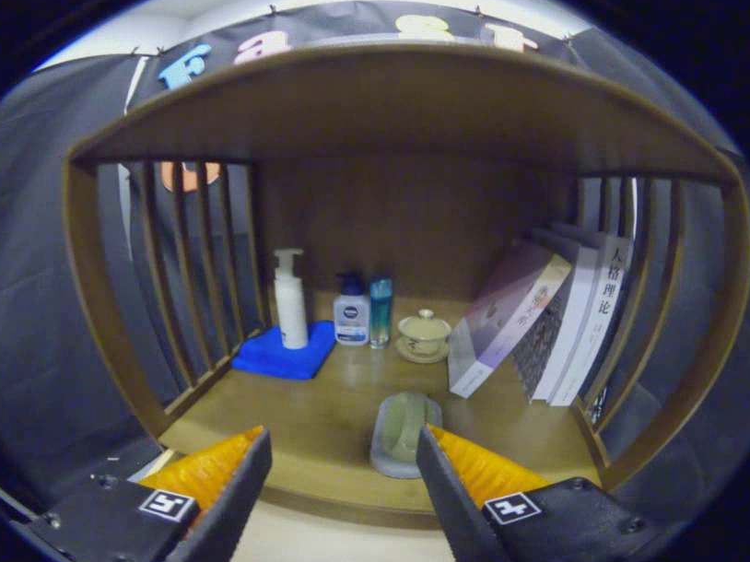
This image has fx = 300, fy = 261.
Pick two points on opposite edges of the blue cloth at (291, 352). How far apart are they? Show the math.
Physical span ≈ 15.9 cm
Opposite edges: (233, 359), (331, 348)
Span in the image = √((331 - 233)² + (359 - 348)²) = 99 px
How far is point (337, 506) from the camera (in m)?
0.23
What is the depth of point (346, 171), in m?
0.41
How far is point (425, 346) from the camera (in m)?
0.43
